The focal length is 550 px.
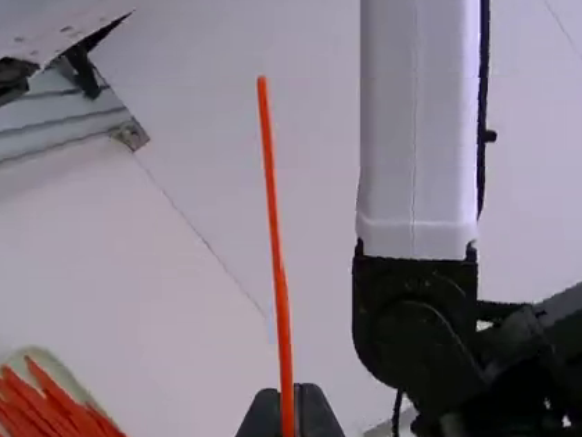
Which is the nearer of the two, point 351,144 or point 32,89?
point 32,89

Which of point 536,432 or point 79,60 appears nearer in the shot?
point 536,432

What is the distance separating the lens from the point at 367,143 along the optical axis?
259 millimetres

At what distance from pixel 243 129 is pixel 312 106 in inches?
4.31

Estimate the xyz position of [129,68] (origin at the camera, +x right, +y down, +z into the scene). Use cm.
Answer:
(-24.2, -22.4, 81.1)

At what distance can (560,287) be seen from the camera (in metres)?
0.83

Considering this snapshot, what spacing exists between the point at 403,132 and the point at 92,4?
0.19 meters

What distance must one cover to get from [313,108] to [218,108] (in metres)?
0.14

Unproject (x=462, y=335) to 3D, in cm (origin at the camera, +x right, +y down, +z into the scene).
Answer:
(7.9, 5.4, 25.2)

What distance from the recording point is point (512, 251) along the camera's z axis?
821mm

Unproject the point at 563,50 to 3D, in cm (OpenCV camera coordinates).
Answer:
(36.9, -22.8, 73.2)

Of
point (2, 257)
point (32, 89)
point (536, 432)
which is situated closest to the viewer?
point (536, 432)

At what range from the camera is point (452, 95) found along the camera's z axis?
244 millimetres

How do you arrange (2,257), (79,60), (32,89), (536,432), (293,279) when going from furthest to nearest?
(293,279), (79,60), (32,89), (2,257), (536,432)

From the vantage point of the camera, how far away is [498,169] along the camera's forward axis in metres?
0.79

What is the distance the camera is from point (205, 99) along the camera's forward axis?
31.83 inches

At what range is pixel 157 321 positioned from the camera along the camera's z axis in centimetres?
64.7

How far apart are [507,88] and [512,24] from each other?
84 millimetres

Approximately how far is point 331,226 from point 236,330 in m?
0.21

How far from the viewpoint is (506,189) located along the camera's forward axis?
31.28 inches

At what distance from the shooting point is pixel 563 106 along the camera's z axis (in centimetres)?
75.2

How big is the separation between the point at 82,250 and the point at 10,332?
157 mm

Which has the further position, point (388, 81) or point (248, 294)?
point (248, 294)
